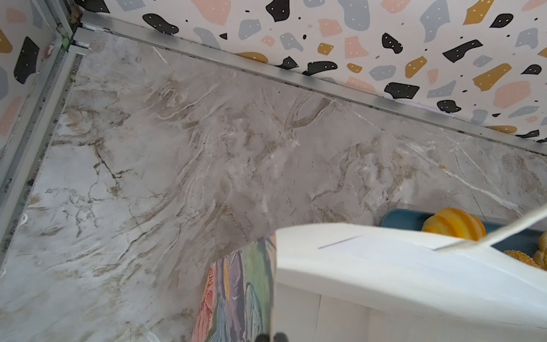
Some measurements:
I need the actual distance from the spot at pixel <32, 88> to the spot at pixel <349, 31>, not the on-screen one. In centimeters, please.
44.3 centimeters.
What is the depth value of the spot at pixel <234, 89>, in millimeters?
419 millimeters.
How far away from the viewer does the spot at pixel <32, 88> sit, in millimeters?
390 millimeters.
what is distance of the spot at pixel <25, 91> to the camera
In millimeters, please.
381 millimeters.
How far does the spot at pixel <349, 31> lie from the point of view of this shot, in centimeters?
41.4 centimeters.
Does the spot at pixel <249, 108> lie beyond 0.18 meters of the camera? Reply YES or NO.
YES.
